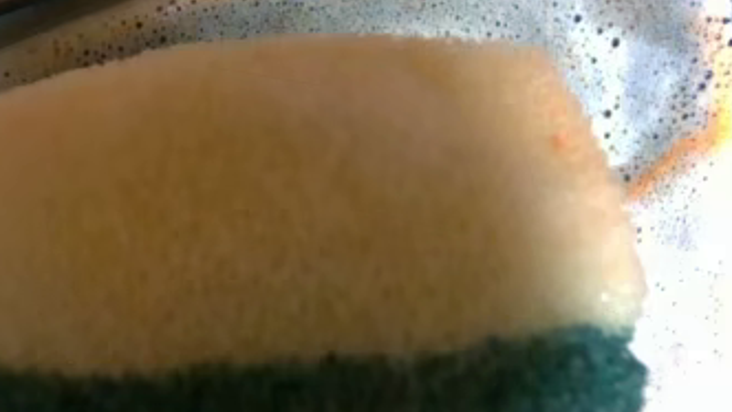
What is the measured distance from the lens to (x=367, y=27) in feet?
0.444

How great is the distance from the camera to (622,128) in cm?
16.7

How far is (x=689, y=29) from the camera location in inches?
6.58

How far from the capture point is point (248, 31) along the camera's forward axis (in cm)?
12.7

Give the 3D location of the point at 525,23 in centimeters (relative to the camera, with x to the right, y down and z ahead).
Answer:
(3.3, -3.8, 14.9)

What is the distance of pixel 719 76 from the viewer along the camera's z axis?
172 mm

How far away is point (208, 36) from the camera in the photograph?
0.408ft

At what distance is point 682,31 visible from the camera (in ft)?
0.547

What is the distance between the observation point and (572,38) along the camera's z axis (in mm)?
154
